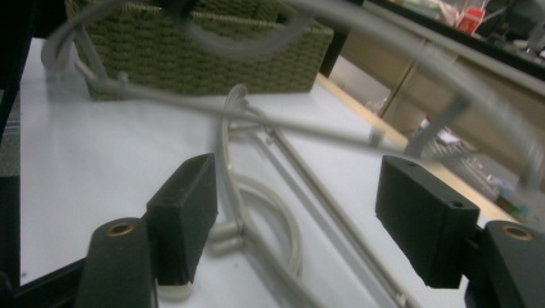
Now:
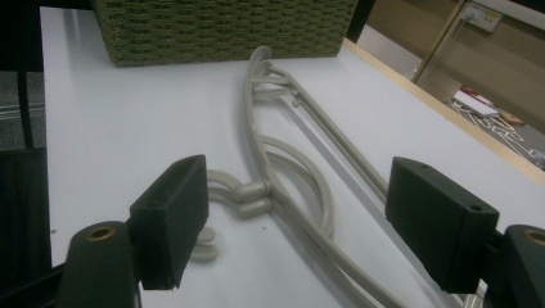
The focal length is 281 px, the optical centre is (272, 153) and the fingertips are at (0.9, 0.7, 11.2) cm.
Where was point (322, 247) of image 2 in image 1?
[289, 284]
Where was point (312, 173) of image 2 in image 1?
[282, 210]
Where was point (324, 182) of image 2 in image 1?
[293, 219]
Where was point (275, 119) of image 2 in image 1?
[250, 157]
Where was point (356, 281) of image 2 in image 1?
out of view
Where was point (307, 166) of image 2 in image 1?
[277, 203]
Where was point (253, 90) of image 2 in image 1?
[230, 127]
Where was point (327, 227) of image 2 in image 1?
[295, 262]
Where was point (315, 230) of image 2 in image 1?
[283, 267]
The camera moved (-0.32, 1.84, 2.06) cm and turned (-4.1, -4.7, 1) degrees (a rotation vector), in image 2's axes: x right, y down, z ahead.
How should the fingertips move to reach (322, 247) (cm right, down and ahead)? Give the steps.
Match in image 1: (289, 284)
Lens distortion: small, but the point shifts too little to triangulate reliably
Depth ~ 21.1 cm
Right of the camera = (x - centre x) * depth / focal length = (322 - 272) * 21.1 / 281 = 3.8 cm
Down from the camera = (y - centre y) * depth / focal length = (247 - 153) * 21.1 / 281 = 7.1 cm
Offset = (right, down, depth) - fingertips = (3.8, 7.1, 21.1) - (0.9, 0.7, 11.2) = (2.9, 6.4, 9.9) cm
Between the fingers? no
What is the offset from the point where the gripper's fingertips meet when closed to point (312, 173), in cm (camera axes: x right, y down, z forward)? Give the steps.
Match in image 1: (282, 210)
Lens distortion: small
Corrected for the turn = (282, 210) rotated by (4.1, 4.7, -1) degrees = (306, 189)
Shift in y = 189 - 173 = 16 px
Pixels from centre = 189 - 153 = 36 px
Depth = (focal length * move down - pixels from centre * move ahead) / shift = (281 * 1.84 - 36 * 2.06) / 16 = (517.04 - 74.16) / 16 = 442.88 / 16 = 27.7 cm
Right of the camera = (x - centre x) * depth / focal length = (312 - 272) * 27.7 / 281 = 3.9 cm
Down from the camera = (y - centre y) * depth / focal length = (173 - 153) * 27.7 / 281 = 2.0 cm
Offset = (right, down, depth) - fingertips = (3.9, 2.0, 27.7) - (0.9, 0.7, 11.2) = (3.0, 1.3, 16.5) cm
Between the fingers? no
